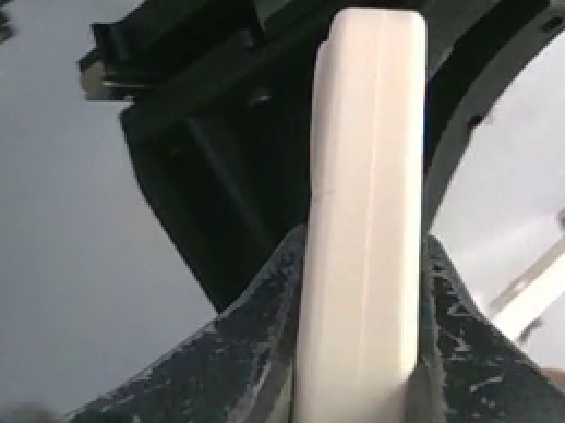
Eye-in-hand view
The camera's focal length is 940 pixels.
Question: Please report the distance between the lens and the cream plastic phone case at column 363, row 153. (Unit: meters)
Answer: 0.103 meters

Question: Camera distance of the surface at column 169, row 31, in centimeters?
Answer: 21.5 centimeters

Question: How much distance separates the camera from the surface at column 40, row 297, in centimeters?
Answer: 62.7 centimeters

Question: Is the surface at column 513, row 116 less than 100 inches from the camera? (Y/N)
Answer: Y

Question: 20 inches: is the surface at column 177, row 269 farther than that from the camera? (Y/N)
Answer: Y

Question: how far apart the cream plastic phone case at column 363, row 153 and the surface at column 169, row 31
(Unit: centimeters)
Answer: 12.2 centimeters

